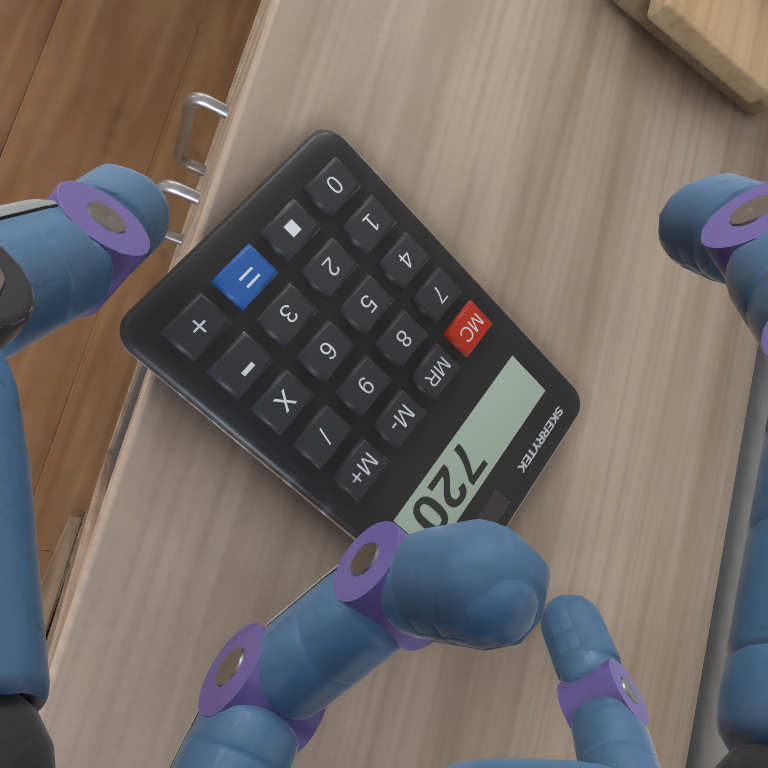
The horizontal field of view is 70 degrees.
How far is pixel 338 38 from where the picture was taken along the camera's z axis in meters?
0.20

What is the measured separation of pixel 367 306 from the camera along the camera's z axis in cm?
18.4

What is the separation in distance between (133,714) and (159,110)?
0.99 m

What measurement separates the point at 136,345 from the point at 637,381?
218 mm

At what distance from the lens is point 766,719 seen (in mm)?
49

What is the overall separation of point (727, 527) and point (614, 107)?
0.750ft

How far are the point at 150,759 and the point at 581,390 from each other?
210 mm

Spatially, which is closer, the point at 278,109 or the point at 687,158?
the point at 278,109

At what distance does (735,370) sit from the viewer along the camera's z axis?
294 millimetres

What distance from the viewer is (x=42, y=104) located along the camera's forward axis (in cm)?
85.8

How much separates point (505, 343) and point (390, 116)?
9.6 centimetres

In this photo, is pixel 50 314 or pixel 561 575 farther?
pixel 561 575

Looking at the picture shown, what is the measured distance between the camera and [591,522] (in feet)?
0.81

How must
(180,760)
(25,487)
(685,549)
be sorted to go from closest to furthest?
(25,487) < (180,760) < (685,549)

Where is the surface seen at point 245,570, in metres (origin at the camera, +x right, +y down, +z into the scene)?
(-0.046, 0.061, 0.182)

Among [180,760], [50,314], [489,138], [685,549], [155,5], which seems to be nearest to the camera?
[50,314]

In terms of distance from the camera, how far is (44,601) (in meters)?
0.47

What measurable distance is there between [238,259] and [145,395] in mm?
51

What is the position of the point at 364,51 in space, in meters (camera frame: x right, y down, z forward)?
(-0.007, -0.123, 0.204)

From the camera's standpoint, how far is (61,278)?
0.09 metres

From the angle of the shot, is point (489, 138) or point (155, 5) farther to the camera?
point (155, 5)

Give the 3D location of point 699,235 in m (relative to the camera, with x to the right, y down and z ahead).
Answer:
(0.067, -0.032, 0.118)

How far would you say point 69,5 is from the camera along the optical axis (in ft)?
2.88
